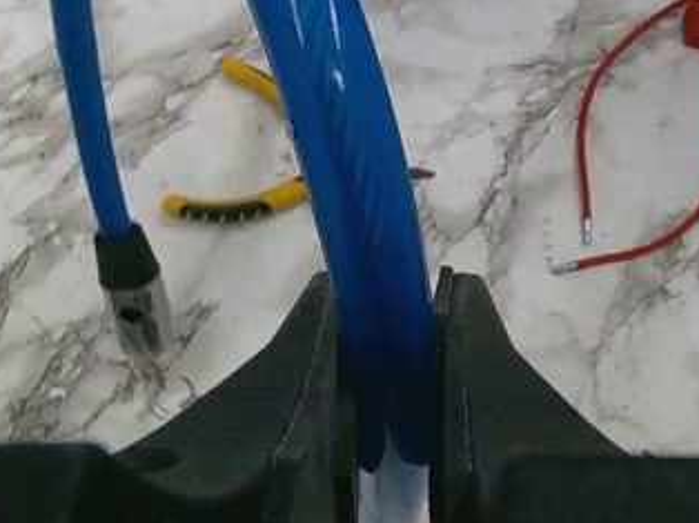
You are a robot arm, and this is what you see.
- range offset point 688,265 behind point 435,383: 446 millimetres
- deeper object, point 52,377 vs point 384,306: point 52,377
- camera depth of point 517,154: 562 millimetres
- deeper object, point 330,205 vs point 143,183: point 143,183
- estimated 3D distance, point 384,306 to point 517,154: 476 millimetres
